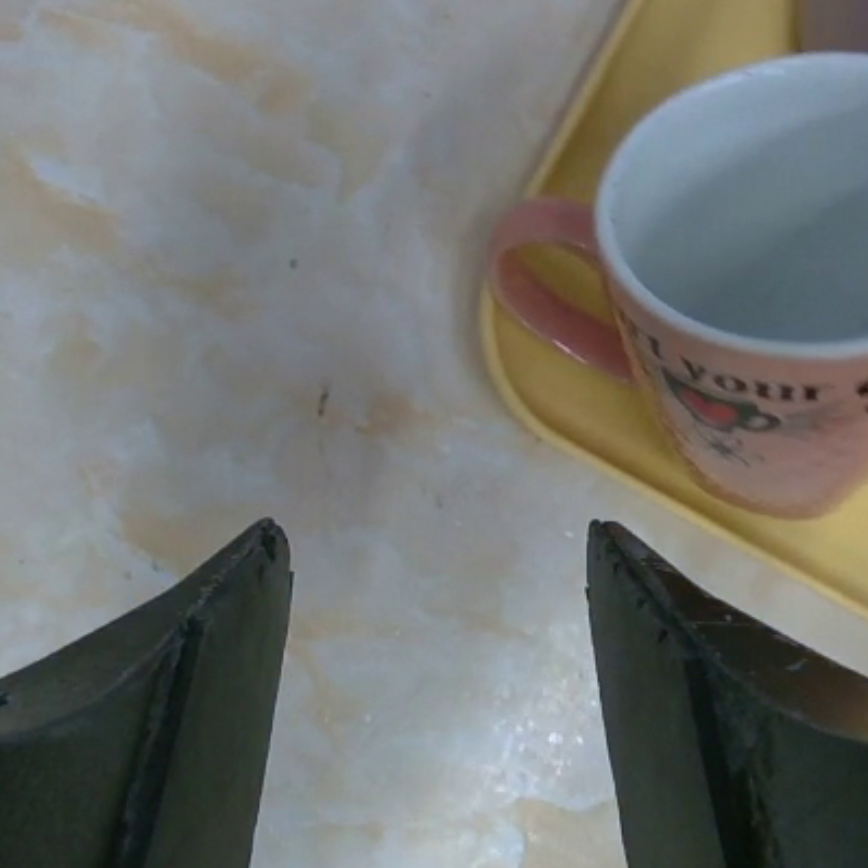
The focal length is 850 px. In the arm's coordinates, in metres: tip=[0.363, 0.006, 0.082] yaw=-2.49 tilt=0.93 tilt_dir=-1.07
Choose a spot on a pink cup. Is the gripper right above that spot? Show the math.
Pink cup: pixel (808, 236)
Where the gripper would land: (389, 522)
Gap right in the picture ≈ 0.086 m
Gap up in the picture ≈ 0.064 m
Picture right, in the arm's axes = (cos(yaw), sin(yaw)) = (cos(-2.49), sin(-2.49)) = (-0.795, -0.606)
Picture up, in the arm's axes = (-sin(yaw), cos(yaw)) = (0.606, -0.795)
Move = gap right * picture right + gap up * picture up = 0.086 * (-0.795, -0.606) + 0.064 * (0.606, -0.795) = (-0.030, -0.103) m
Target = tip + move = (0.363, 0.006) + (-0.030, -0.103) = (0.333, -0.097) m
Length of the move = sqrt((-0.030)^2 + (-0.103)^2) = 0.107 m
Lined up (within 0.02 m)? 0.107 >= 0.02, so no
